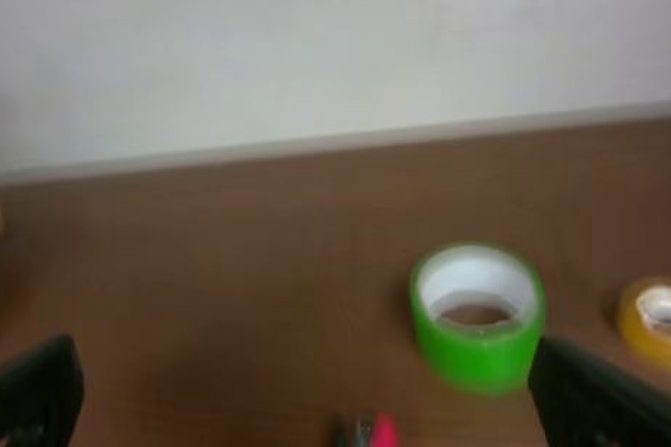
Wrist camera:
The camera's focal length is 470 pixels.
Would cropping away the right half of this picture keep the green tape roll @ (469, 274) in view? no
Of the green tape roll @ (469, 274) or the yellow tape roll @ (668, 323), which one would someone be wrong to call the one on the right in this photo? the green tape roll
